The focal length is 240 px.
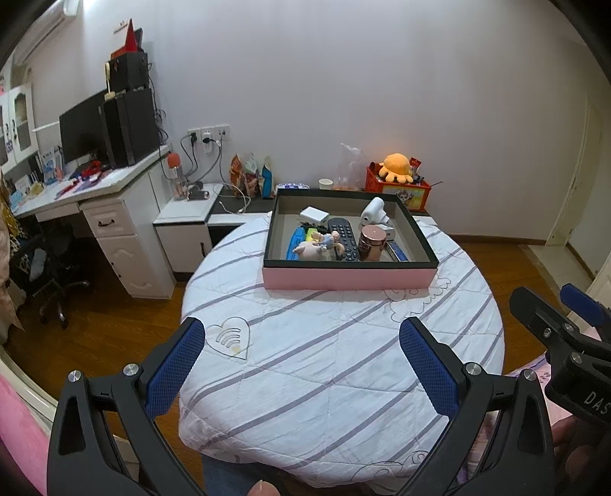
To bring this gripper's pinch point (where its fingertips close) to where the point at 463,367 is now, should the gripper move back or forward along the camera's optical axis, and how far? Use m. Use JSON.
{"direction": "back", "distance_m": 0.067}

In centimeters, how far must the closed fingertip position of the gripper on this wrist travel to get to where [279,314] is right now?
20.9

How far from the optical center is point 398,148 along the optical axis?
1.190 m

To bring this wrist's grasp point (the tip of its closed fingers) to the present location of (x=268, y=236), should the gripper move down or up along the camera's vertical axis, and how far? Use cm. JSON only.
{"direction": "up", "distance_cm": 5.8}

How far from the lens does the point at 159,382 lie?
6.3 centimetres

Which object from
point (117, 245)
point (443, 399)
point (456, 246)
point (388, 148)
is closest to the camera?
point (443, 399)

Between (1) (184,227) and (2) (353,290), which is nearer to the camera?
(2) (353,290)

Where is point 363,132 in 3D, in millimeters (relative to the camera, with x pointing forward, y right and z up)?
(1139, 346, 647)

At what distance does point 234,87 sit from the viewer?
3.167ft

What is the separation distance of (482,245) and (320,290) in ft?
6.801

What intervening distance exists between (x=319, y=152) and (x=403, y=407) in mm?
1240

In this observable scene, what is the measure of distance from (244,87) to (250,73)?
3.33 inches

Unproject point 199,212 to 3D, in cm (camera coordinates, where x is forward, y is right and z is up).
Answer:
(107.0, -48.9, 18.9)

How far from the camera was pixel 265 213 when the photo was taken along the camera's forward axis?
112.8 cm

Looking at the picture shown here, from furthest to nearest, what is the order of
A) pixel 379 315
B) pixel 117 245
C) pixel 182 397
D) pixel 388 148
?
pixel 388 148 > pixel 117 245 > pixel 379 315 > pixel 182 397

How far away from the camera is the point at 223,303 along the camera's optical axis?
1.107 feet

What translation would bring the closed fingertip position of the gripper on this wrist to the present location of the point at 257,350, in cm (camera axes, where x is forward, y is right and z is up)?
(15.2, -5.5, -9.4)

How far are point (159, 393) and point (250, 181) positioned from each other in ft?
3.997

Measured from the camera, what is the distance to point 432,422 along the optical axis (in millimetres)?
194

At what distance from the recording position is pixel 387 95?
3.268 ft

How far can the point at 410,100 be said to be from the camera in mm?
1001

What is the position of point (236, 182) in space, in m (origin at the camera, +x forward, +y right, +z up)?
(1.209, -0.346, 0.369)

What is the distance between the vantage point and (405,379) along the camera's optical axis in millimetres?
247

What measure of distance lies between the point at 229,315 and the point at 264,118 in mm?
1105

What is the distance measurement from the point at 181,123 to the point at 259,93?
474mm

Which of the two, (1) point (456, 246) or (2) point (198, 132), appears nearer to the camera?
(1) point (456, 246)

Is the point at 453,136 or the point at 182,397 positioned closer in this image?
the point at 182,397
